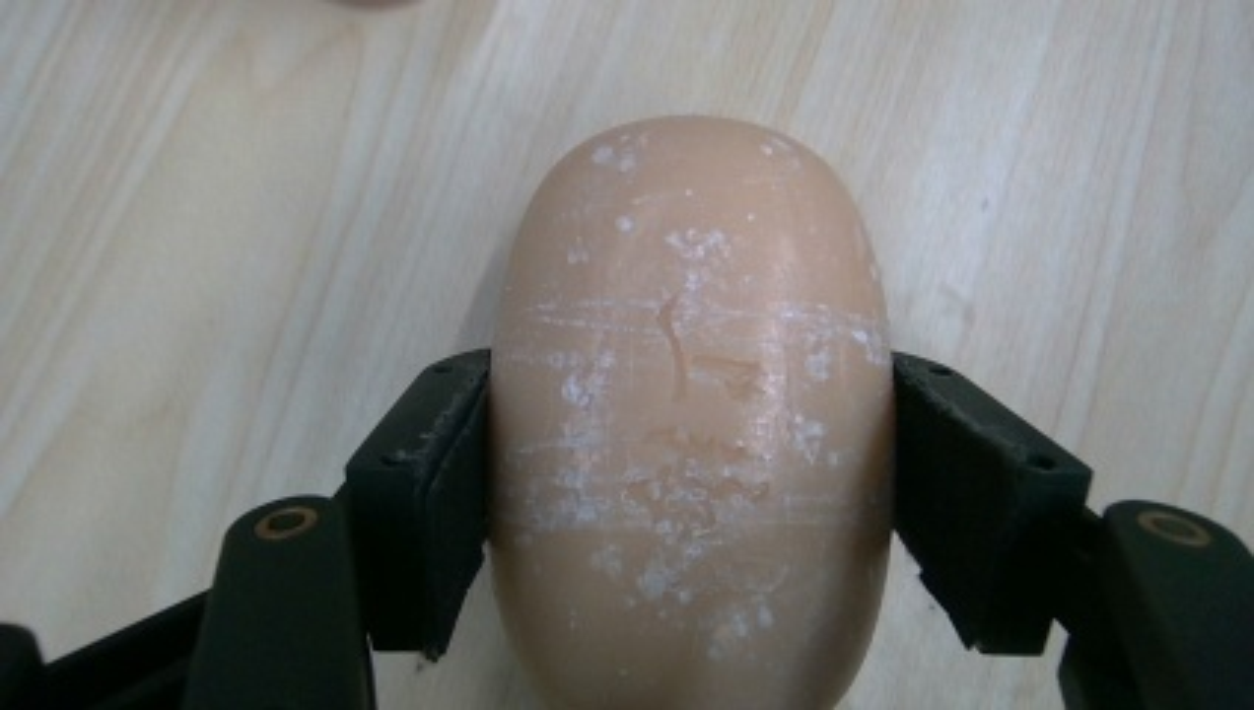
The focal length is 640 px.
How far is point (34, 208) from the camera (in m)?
0.124
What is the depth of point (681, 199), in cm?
8.1
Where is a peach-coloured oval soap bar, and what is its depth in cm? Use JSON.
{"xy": [693, 359], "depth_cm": 7.5}
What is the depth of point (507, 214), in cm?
12.2
